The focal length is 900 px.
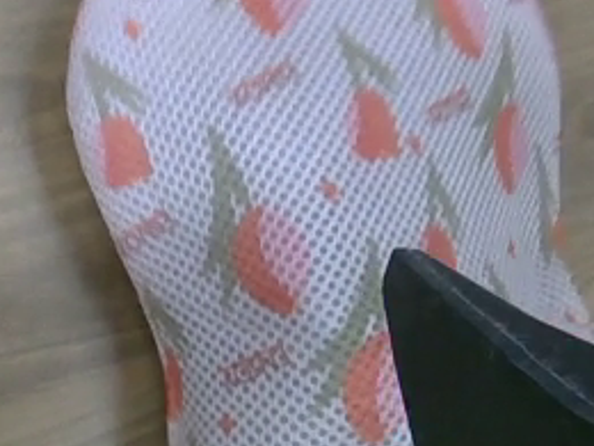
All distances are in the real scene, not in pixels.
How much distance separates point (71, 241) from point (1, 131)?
43 mm

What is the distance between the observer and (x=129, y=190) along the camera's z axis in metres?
0.258

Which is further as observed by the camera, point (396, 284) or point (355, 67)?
point (355, 67)

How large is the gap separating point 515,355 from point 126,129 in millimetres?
174

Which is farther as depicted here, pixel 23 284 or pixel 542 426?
pixel 23 284

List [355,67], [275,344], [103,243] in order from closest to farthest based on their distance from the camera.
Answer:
1. [275,344]
2. [355,67]
3. [103,243]

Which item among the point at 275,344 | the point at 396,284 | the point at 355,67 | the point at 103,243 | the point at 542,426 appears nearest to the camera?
the point at 542,426

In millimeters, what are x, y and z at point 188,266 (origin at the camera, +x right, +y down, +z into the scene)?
(-32, 12, 259)

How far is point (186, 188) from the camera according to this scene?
25.6 cm

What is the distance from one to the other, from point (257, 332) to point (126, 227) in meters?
0.049

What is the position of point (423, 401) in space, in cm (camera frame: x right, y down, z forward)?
(1.8, 2.6, 13.6)

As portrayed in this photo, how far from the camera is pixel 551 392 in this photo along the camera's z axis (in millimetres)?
93

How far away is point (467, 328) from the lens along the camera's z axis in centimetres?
11.6

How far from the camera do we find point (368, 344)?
0.832ft

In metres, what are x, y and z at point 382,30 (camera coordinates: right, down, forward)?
(0.026, -0.060, 0.283)

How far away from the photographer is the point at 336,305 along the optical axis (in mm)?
251

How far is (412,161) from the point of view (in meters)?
0.275

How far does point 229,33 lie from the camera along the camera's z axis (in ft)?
0.861

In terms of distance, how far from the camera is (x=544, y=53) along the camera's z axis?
331mm

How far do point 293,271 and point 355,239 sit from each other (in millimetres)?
20

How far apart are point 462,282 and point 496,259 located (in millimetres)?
170

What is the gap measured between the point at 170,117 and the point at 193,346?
67 mm
